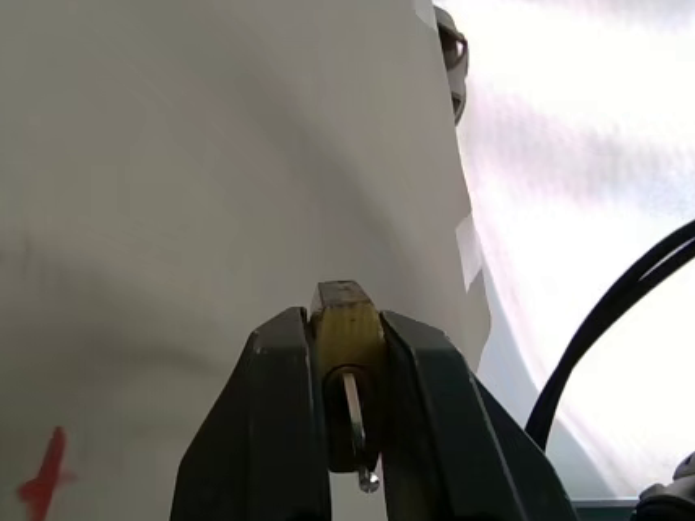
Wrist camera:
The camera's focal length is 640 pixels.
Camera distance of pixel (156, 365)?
12.6 centimetres

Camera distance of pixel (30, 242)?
10.4 centimetres

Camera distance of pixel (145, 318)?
12.7 centimetres

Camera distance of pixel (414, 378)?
7.7 centimetres

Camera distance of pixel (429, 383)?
7.6 centimetres

